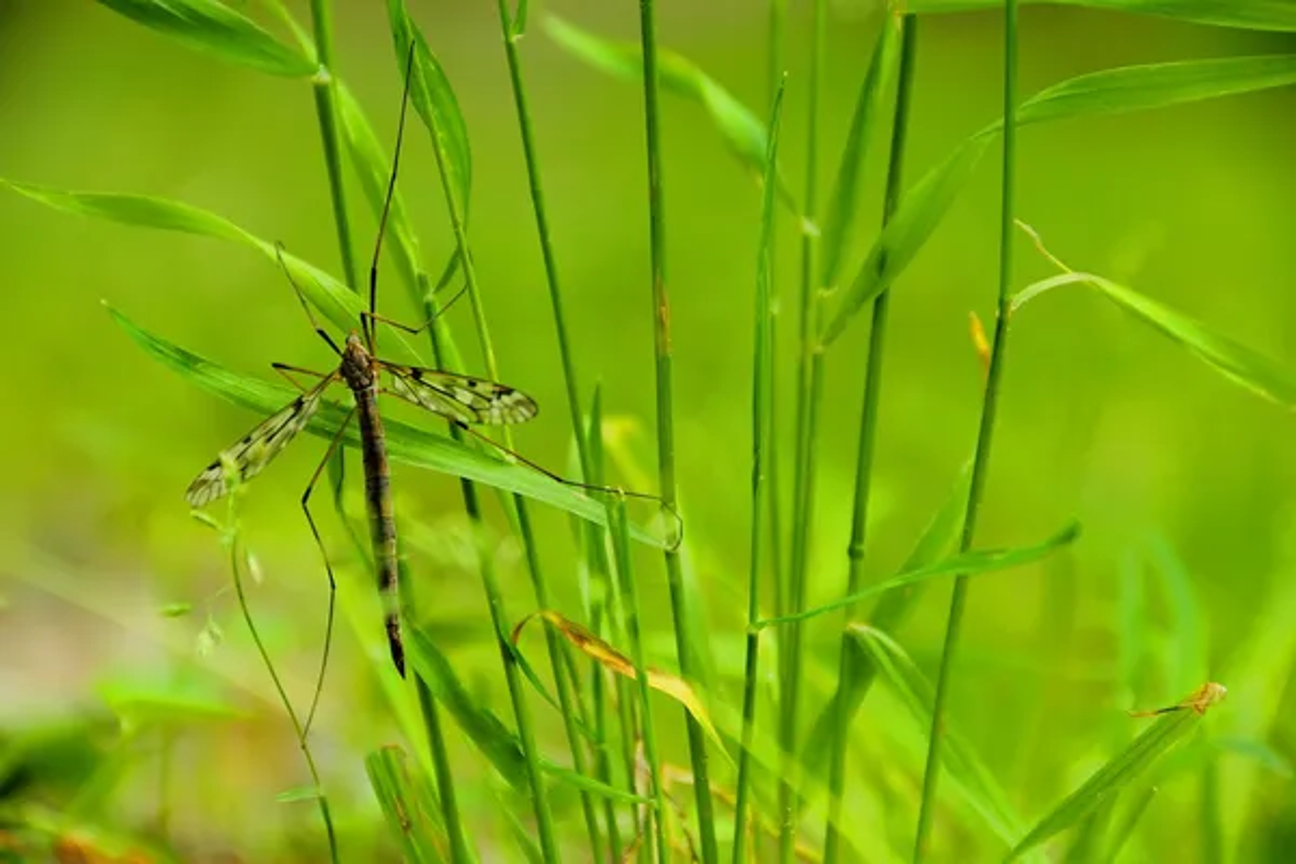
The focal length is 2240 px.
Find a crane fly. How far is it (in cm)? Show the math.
Pixel: (374, 441)
Edges: (316, 694), (413, 46)
Apparent size = √((413 − 316)² + (694 − 46)²) = 655 px
Actual size ≈ 5.1 cm
Distance from the camera = focal length × actual size ÷ apparent size = 2240 × 5.1 ÷ 655 = 17.4 cm
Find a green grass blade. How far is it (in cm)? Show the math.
Pixel: (398, 435)
Edges: (109, 309), (666, 543)
Apparent size = √((666 − 109)² + (543 − 309)²) = 604 px
Actual size ≈ 4.5 cm
Distance from the camera = focal length × actual size ÷ apparent size = 2240 × 4.5 ÷ 604 = 16.7 cm
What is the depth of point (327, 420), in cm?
17.2
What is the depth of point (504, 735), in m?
0.174
